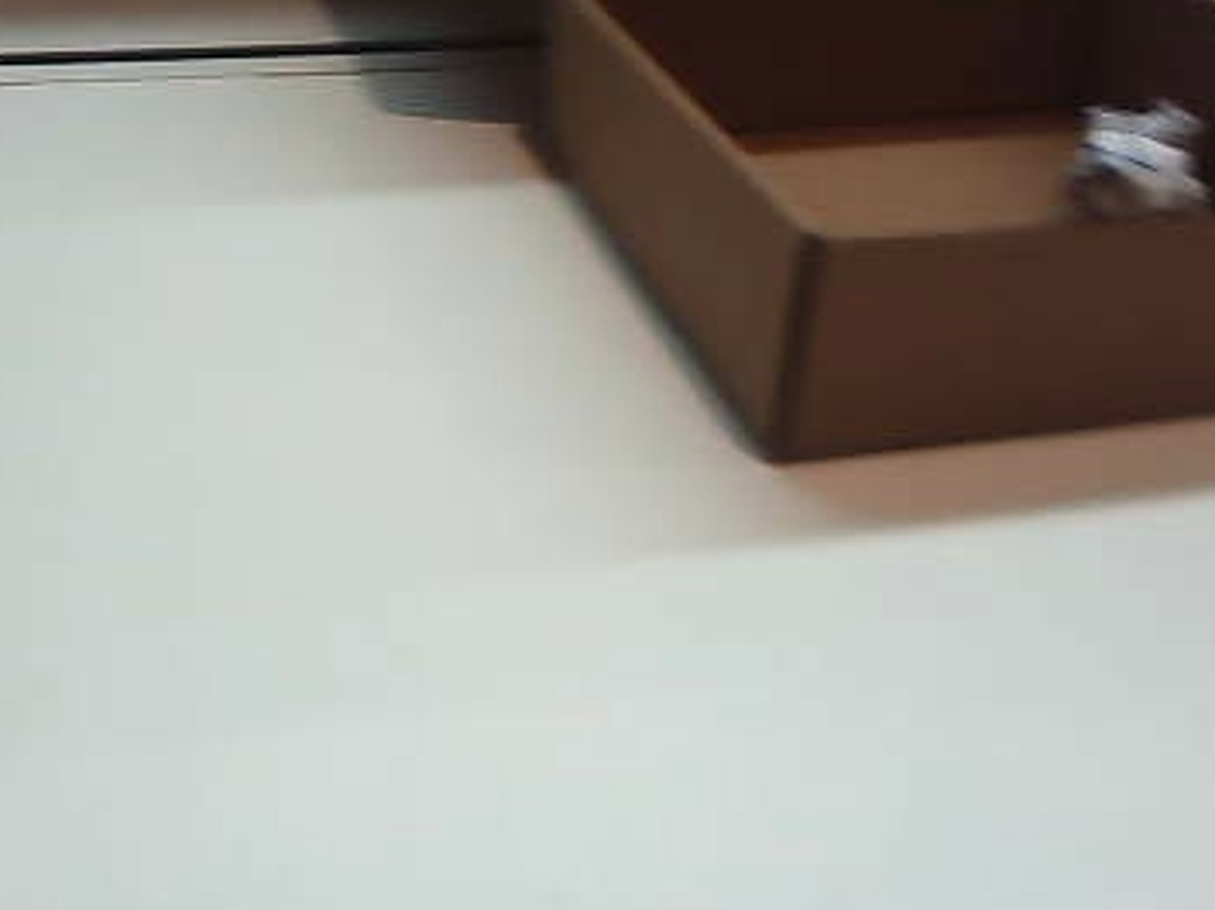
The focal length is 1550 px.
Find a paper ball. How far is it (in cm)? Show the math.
Location: (1141, 156)
Opposite edges: (1077, 161), (1197, 155)
Span in the image = √((1197 − 1077)² + (161 − 155)²) = 120 px
True span ≈ 3.6 cm
Distance = focal length × true span / span in the image = 1550 × 3.6 / 120 = 46.5 cm
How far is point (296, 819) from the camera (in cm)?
29.0
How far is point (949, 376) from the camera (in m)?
0.381
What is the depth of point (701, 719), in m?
0.314
